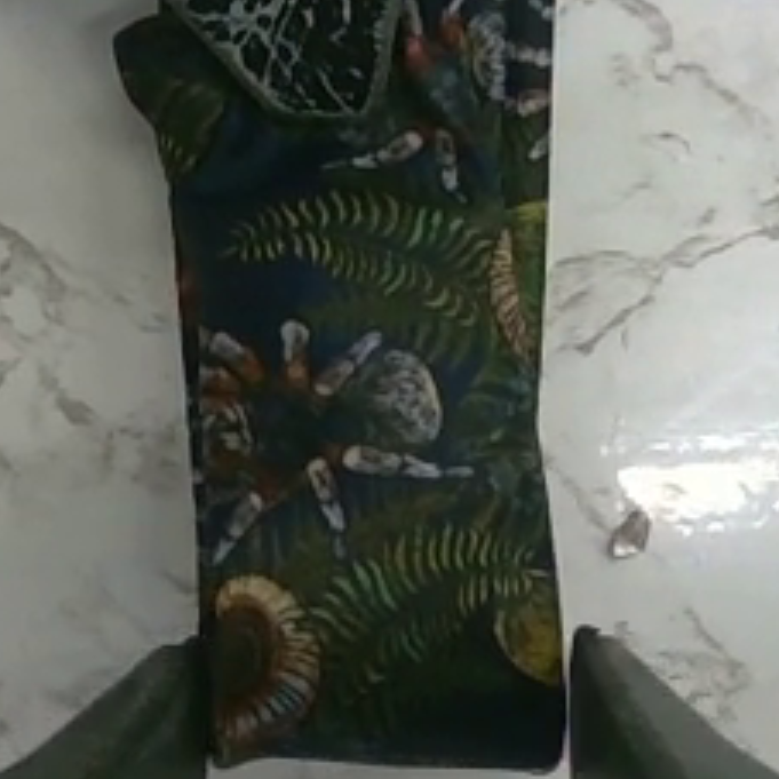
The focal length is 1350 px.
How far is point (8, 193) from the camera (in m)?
0.16
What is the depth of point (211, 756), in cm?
14.7
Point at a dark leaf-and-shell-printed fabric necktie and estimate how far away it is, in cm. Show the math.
Position in the image: (355, 259)
Opposite edges: (172, 220), (543, 221)
Apparent size = √((543 − 172)² + (221 − 220)²) = 371 px
Actual size ≈ 4.2 cm
Distance from the camera = focal length × actual size ÷ apparent size = 1350 × 4.2 ÷ 371 = 15.3 cm
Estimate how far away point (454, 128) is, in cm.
14.4
